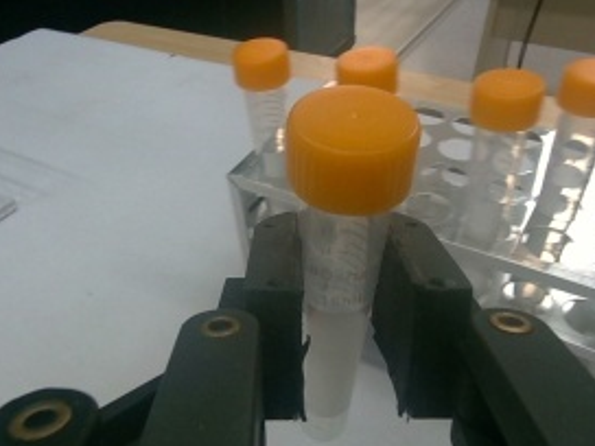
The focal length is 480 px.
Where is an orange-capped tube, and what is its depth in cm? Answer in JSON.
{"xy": [366, 64], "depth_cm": 15.4}
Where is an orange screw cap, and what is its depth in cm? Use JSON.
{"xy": [261, 55], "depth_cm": 16.8}
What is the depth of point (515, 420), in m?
0.058
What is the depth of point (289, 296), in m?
0.077
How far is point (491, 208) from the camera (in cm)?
17.2
